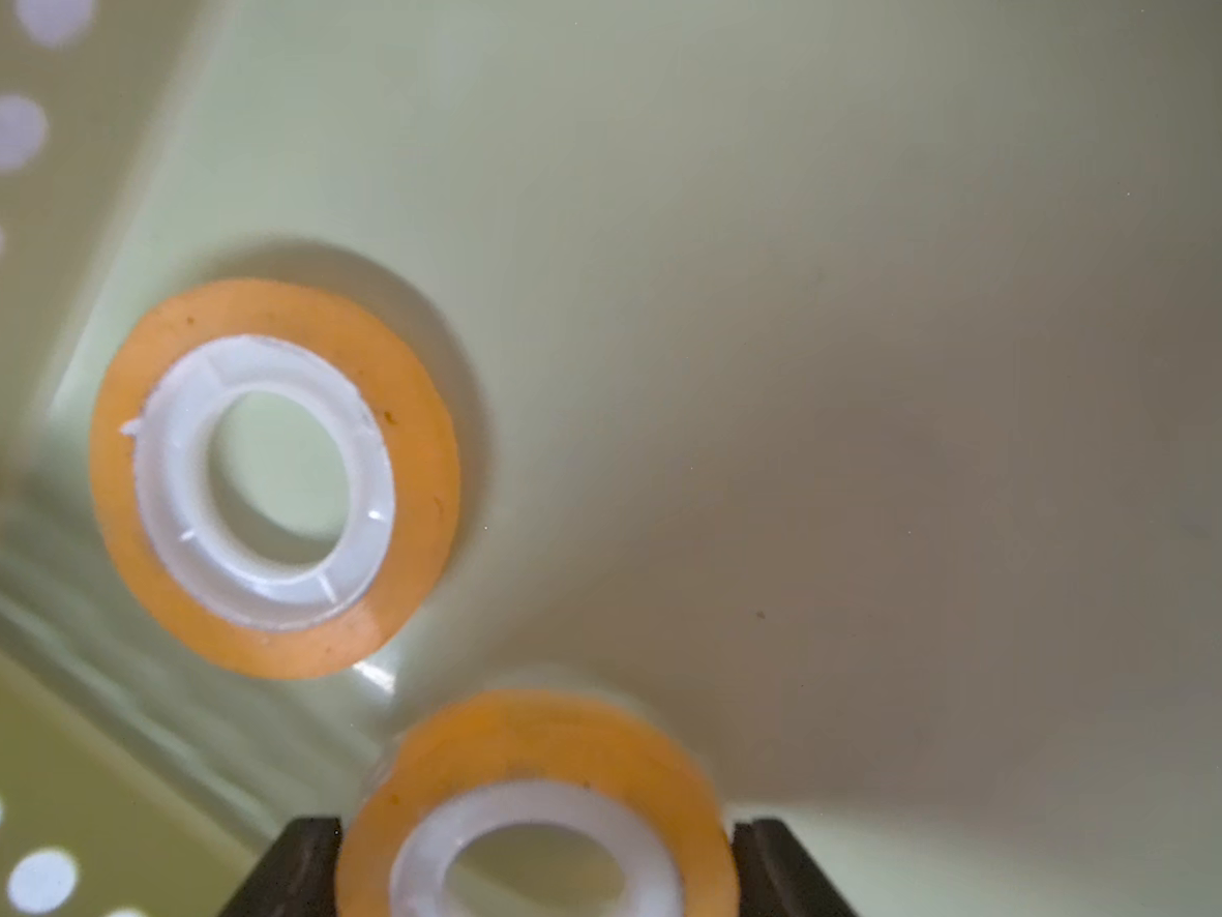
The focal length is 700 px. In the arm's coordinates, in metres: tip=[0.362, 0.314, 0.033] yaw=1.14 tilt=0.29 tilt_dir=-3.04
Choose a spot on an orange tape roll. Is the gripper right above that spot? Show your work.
Orange tape roll: at (234, 338)
Spot straight below the gripper: (575, 766)
Error right in the image: about -0.048 m
Error up in the image: about 0.065 m
Image right, in the arm's axes = (cos(yaw), sin(yaw)) = (cos(1.14), sin(1.14)) = (0.418, 0.909)
Image up, in the arm's axes = (-sin(yaw), cos(yaw)) = (-0.909, 0.418)
Move = error right * image right + error up * image up = -0.048 * (0.418, 0.909) + 0.065 * (-0.909, 0.418) = (-0.079, -0.016) m
New position = tip + move = (0.362, 0.314) + (-0.079, -0.016) = (0.283, 0.298) m
Distance to move = sqrt((-0.079)^2 + (-0.016)^2) = 0.081 m
Lined up (within 0.02 m)? 0.081 >= 0.02, so no
